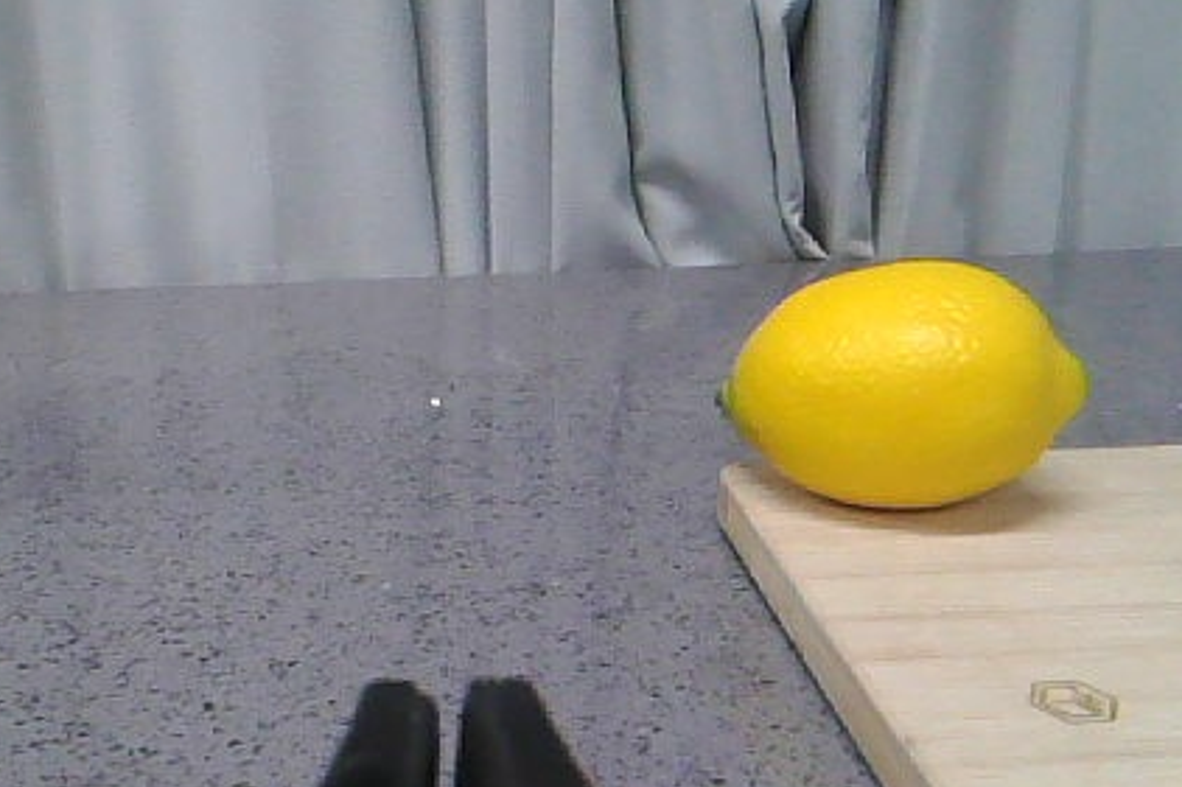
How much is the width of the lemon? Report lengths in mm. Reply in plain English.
Maybe 74 millimetres.
